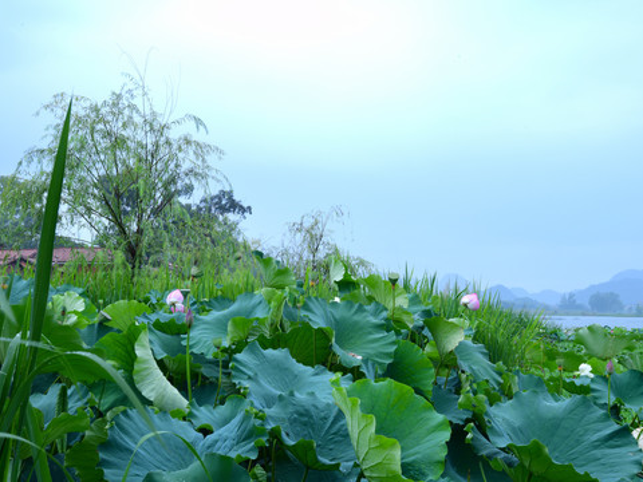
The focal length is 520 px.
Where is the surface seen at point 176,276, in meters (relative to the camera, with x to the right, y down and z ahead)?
(-1.01, 0.25, 3.59)

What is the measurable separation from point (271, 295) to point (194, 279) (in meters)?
1.70

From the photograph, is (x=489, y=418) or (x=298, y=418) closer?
(x=298, y=418)

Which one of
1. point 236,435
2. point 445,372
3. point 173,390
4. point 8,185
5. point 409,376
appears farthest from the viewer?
point 8,185

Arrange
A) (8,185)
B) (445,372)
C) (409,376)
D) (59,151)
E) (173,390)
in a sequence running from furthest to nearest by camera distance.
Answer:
(8,185)
(445,372)
(409,376)
(173,390)
(59,151)

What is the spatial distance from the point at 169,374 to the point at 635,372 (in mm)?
1427

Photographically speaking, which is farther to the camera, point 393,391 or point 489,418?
point 489,418

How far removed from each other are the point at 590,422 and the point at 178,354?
0.96m

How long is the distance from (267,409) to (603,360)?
5.80 feet

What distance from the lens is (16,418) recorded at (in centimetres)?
79

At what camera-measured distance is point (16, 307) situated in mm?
971

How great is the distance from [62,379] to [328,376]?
0.69 m

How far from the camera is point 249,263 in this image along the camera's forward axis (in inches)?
141

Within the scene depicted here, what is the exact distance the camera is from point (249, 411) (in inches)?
35.4

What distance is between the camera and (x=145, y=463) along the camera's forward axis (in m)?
0.84

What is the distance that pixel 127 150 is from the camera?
9746 mm

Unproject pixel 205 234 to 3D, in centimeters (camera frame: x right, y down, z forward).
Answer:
(-235, -12, 1046)

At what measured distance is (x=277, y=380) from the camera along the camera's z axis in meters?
1.13

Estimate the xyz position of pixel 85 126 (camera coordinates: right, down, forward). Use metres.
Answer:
(-4.40, -2.13, 9.51)

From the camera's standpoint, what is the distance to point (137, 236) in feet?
31.2

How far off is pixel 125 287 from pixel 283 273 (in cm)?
135

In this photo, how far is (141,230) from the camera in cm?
956

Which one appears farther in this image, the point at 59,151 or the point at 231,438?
the point at 231,438
